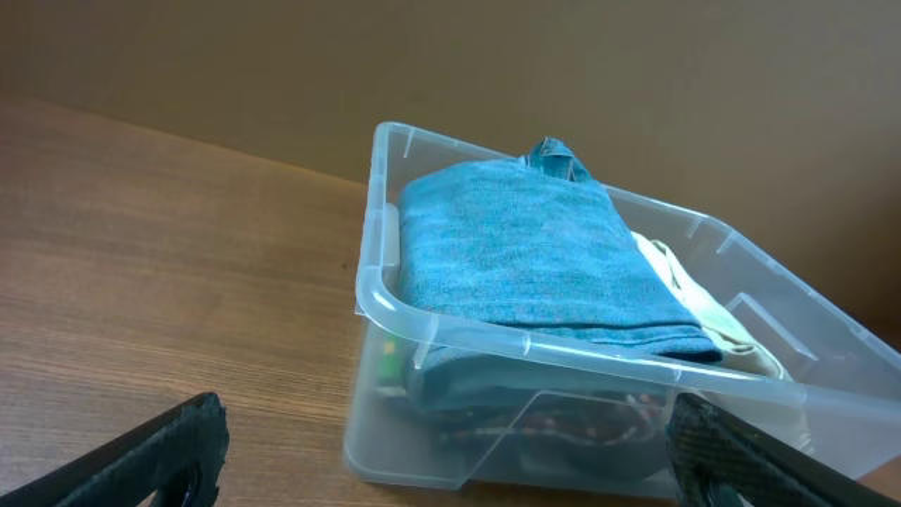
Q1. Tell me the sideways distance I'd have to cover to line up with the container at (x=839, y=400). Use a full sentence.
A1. The lateral move that lines the hand up with the container is 0.206 m to the right.

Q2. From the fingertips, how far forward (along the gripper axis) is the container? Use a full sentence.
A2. The gripper's remaining advance to be level with the container is 0.112 m.

